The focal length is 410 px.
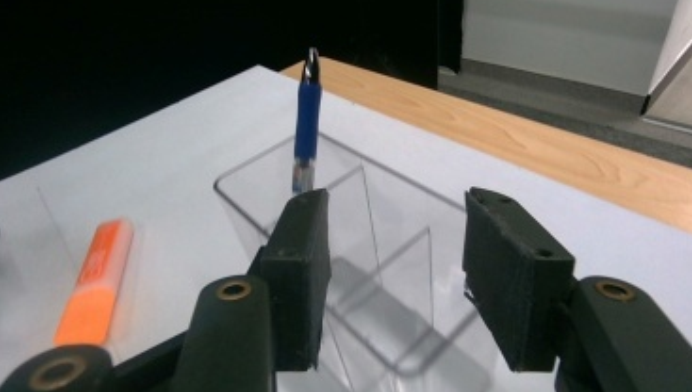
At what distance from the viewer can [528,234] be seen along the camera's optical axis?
78 mm

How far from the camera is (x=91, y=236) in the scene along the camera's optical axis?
34.6 centimetres

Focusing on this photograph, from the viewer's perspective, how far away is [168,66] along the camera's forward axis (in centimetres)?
105.3

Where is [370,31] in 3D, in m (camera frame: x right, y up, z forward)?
(0.079, 0.522, 1.296)

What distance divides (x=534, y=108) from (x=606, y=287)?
170.4 centimetres

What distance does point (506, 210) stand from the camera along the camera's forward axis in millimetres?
89

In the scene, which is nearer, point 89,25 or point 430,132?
point 430,132

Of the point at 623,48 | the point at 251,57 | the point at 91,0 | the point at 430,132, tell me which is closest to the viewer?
the point at 430,132

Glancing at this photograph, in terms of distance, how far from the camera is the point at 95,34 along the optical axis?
36.29 inches

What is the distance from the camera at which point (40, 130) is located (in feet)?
3.02

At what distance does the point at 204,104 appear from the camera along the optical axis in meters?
0.51

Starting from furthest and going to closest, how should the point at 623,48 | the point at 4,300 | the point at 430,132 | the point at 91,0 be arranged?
1. the point at 623,48
2. the point at 91,0
3. the point at 430,132
4. the point at 4,300

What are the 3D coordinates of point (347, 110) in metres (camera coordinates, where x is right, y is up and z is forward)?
(0.003, 0.092, 0.442)

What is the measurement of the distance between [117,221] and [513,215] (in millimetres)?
328

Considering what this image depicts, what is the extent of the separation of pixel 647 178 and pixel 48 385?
0.39 metres

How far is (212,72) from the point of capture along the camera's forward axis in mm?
1138

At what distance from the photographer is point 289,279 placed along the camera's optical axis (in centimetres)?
7.4

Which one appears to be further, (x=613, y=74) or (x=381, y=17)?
(x=613, y=74)

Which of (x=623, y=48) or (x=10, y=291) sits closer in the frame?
(x=10, y=291)

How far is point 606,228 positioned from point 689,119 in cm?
149.6

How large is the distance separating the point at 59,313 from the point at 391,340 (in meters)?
0.23

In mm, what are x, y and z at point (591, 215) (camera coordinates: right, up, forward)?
(168, -14, 273)

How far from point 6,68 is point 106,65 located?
0.588ft
